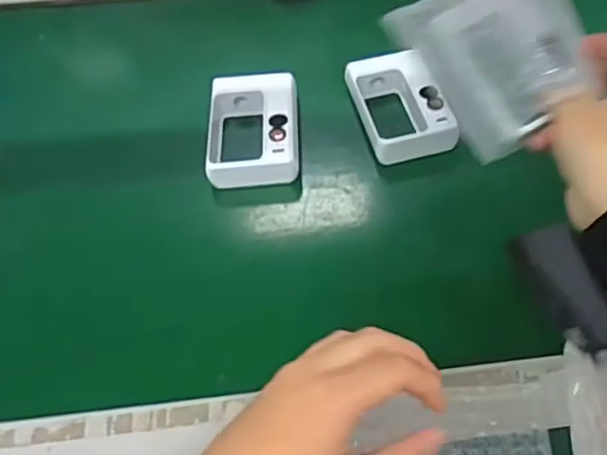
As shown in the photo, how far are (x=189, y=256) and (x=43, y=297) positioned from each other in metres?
0.14

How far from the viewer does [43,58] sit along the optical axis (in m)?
0.88

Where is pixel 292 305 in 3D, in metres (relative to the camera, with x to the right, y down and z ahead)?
(-0.010, 0.086, 0.708)

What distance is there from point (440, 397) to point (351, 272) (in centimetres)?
41.9

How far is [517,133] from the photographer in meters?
0.37

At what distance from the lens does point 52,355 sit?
580mm

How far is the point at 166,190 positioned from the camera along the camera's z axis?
658mm

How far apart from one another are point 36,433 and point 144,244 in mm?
284

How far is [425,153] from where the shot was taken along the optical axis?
18.09 inches

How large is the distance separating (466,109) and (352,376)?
0.664 feet

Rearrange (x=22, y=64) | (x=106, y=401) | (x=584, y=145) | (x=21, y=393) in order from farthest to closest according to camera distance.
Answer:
(x=22, y=64) → (x=106, y=401) → (x=21, y=393) → (x=584, y=145)

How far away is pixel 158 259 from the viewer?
0.66 meters

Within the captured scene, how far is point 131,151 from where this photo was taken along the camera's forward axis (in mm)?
638

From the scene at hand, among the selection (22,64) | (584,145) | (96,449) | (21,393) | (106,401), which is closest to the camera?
(584,145)

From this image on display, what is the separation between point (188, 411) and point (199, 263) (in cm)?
30.7

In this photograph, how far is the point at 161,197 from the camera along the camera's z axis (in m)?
0.66

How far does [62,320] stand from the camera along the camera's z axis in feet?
1.94

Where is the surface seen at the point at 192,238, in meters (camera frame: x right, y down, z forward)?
(-0.111, 0.011, 0.675)

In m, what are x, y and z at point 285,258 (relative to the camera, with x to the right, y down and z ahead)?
(-0.017, 0.033, 0.703)

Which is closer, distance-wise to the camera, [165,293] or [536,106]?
[536,106]

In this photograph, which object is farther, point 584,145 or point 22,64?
point 22,64

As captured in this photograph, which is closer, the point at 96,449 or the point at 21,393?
the point at 96,449

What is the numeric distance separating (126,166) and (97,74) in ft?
1.20
